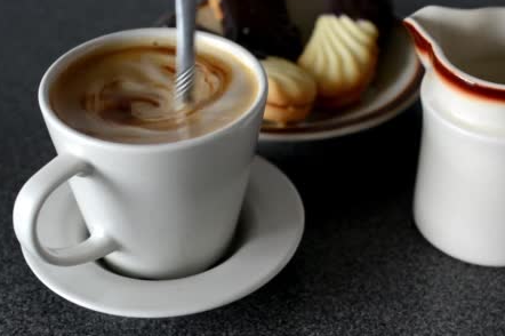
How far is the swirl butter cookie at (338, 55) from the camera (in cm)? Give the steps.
Edges: (335, 15), (335, 107)
Actual size: about 4.6 cm
Apparent size = 107 - 15 = 92 px
Focal length: about 1540 px
Distance = focal length * actual size / apparent size = 1540 * 4.6 / 92 = 77.0 cm
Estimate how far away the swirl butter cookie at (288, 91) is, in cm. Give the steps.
Edges: (282, 58), (282, 126)
Actual size: about 3.2 cm
Apparent size = 126 - 58 = 68 px
Distance = focal length * actual size / apparent size = 1540 * 3.2 / 68 = 72.5 cm
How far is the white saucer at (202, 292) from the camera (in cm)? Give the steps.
Edges: (22, 255), (305, 216)
Actual size: about 11.6 cm
Apparent size = sqrt((305 - 22)^2 + (255 - 216)^2) = 286 px
Distance = focal length * actual size / apparent size = 1540 * 11.6 / 286 = 62.5 cm
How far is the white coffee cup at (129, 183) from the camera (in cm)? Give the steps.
Edges: (20, 189), (246, 189)
Actual size: about 9.0 cm
Apparent size = 246 - 20 = 226 px
Distance = focal length * actual size / apparent size = 1540 * 9.0 / 226 = 61.3 cm
